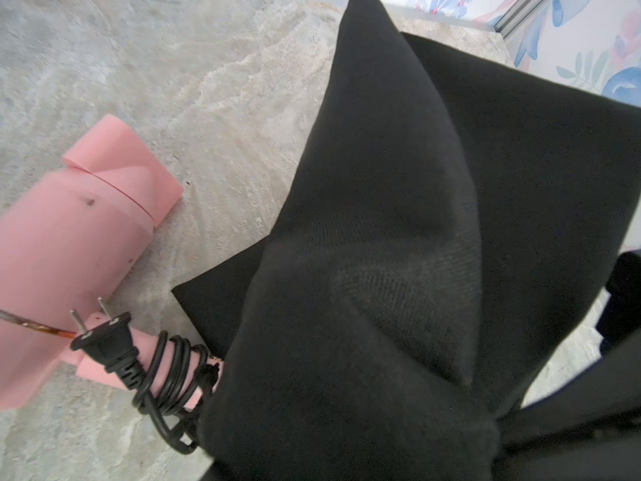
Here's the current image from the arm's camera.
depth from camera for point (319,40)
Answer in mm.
352 millimetres.
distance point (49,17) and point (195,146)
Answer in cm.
14.4 centimetres.
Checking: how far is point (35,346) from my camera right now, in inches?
5.9 inches.
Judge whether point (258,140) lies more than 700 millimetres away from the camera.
No.
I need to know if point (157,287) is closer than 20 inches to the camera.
Yes.
